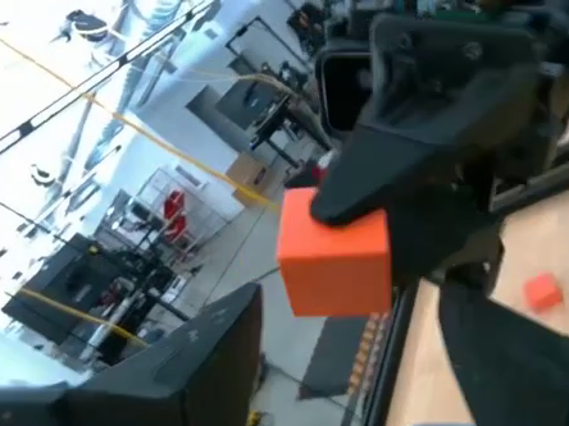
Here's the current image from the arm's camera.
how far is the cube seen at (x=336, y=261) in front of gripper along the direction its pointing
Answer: roughly 8 mm
